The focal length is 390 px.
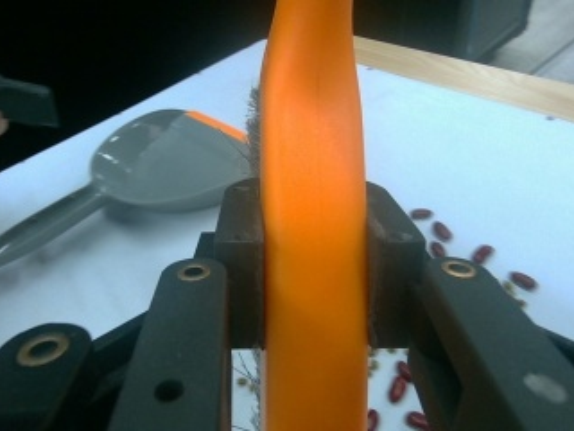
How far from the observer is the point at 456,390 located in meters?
0.065

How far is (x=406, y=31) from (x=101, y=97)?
1.013 m

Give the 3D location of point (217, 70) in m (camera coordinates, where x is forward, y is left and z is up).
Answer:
(0.525, 0.094, 0.196)

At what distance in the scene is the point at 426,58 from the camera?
48.3 cm

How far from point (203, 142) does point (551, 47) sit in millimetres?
2003

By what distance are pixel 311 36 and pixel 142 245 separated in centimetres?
27.7

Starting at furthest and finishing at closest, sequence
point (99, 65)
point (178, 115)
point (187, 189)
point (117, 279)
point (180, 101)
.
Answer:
point (99, 65) > point (180, 101) > point (178, 115) > point (187, 189) > point (117, 279)

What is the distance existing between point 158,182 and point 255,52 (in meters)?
0.279

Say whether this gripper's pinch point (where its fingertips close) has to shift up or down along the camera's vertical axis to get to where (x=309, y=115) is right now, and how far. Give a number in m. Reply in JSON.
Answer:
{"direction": "up", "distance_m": 0.025}

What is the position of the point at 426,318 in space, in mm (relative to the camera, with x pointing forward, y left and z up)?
(73, -26, -19)

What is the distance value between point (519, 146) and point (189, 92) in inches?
14.58

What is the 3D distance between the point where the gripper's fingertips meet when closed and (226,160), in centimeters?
27.4

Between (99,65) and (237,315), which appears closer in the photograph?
(237,315)

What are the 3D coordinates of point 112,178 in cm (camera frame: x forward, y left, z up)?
(35.5, 16.2, 3.4)

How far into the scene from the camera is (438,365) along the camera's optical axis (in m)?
0.069

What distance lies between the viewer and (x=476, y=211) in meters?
0.288

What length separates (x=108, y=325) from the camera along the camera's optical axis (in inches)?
10.33

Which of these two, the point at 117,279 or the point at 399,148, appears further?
the point at 399,148

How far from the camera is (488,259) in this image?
256mm

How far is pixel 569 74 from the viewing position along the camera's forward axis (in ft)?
5.301

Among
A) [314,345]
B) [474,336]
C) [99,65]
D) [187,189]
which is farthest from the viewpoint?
[99,65]

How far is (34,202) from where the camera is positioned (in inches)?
14.73

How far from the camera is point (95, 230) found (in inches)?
13.07

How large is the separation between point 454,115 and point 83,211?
13.62 inches

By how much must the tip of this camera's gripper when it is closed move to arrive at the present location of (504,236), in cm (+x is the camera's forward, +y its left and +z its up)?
(15.5, -14.2, -0.7)

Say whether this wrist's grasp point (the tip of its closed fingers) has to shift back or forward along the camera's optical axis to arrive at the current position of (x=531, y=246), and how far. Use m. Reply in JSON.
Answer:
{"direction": "forward", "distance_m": 0.146}

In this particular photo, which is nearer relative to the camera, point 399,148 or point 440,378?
point 440,378
